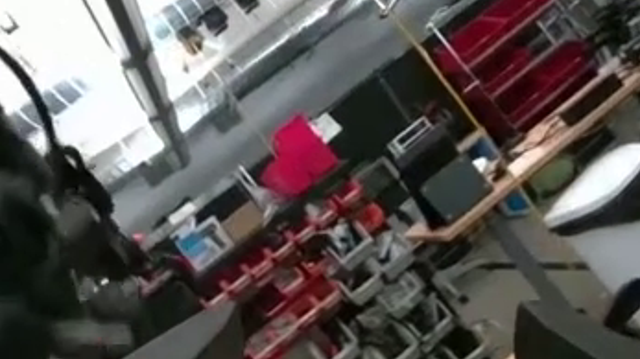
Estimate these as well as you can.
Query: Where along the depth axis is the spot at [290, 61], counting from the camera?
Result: roughly 473 centimeters
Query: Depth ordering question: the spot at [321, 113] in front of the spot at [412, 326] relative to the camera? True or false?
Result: false
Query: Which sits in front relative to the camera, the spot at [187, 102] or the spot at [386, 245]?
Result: the spot at [386, 245]
